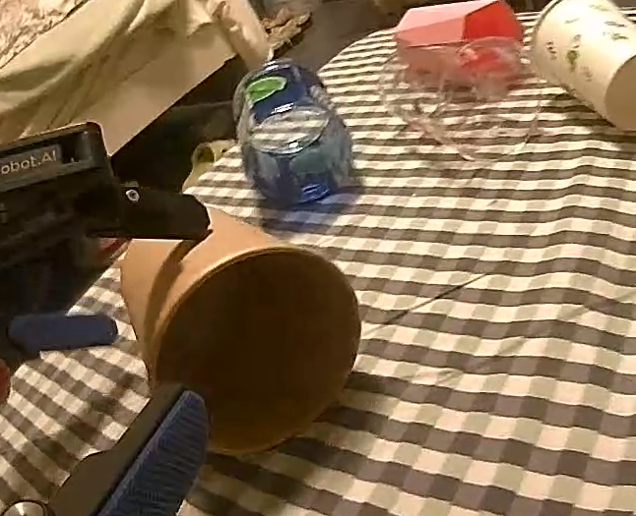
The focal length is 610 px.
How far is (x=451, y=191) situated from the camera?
0.335m

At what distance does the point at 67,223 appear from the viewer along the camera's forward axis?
0.192m

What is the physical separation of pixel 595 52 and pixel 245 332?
0.787ft

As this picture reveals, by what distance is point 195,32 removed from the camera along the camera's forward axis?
161.6cm

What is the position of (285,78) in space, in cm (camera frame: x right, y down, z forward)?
(-2.5, -12.1, 39.9)

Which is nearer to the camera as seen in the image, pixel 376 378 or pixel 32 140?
pixel 32 140

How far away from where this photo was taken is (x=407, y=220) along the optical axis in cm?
33.0

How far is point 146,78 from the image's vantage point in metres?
1.533

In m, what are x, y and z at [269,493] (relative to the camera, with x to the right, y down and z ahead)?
(-0.022, 0.092, 0.225)

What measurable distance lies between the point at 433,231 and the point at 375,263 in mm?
35

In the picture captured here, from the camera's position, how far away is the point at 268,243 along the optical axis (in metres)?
0.222

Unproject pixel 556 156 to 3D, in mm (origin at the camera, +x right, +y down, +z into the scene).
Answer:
(134, -57, 321)

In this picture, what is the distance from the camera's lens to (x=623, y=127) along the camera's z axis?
309mm

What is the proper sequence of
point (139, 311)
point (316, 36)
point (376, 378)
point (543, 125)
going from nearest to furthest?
1. point (139, 311)
2. point (376, 378)
3. point (543, 125)
4. point (316, 36)

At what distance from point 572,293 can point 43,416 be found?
0.945 ft

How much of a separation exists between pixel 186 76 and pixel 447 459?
1600 mm

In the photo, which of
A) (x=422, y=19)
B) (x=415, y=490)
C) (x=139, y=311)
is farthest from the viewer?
(x=422, y=19)

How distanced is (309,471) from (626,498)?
0.387ft

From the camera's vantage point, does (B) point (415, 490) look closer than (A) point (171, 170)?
Yes

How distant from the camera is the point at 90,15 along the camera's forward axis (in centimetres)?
134.5

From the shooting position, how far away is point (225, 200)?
0.431 meters

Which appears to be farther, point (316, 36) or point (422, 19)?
point (316, 36)

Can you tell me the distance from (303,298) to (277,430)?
0.056 metres
